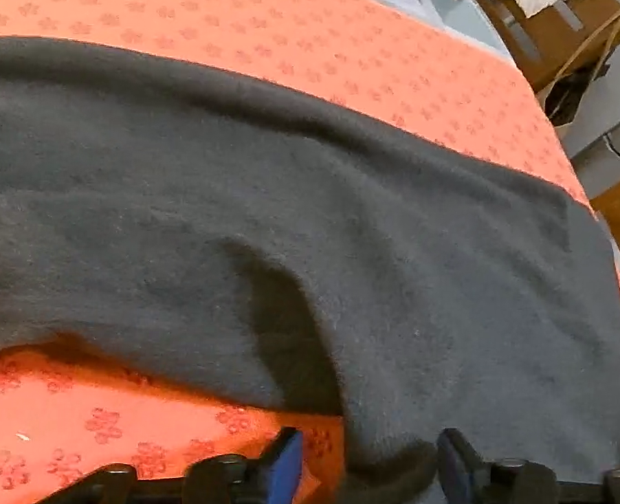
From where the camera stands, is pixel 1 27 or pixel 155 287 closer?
pixel 155 287

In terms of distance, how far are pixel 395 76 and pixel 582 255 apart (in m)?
0.180

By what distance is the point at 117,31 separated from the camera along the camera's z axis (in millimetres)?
236

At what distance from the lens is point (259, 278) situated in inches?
7.12

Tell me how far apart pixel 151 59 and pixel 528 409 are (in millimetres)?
226

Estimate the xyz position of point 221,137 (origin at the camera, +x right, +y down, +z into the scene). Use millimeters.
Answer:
(-39, -50, 217)

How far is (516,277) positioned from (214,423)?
186mm

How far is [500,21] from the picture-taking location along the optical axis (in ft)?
3.307

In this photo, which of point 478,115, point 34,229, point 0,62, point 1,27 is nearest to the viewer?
point 34,229

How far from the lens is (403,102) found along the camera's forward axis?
0.332 metres

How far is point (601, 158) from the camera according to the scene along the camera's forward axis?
108.9 cm

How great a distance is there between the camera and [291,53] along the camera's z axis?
11.67 inches

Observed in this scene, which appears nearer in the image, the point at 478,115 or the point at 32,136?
the point at 32,136

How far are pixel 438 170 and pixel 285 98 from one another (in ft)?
0.308

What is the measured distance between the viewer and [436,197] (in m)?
0.271

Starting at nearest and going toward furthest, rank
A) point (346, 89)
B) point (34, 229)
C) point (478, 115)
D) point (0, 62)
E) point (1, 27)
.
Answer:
point (34, 229), point (0, 62), point (1, 27), point (346, 89), point (478, 115)

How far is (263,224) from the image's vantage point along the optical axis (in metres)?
0.199

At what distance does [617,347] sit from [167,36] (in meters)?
0.325

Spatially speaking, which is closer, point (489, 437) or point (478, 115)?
point (489, 437)

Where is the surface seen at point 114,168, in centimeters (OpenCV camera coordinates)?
(-7.3, -3.2, 18.2)

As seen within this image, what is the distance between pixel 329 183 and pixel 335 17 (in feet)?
0.605

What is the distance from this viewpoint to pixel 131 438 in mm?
147

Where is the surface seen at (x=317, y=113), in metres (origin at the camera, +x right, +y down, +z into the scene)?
(0.002, -0.066, 0.240)
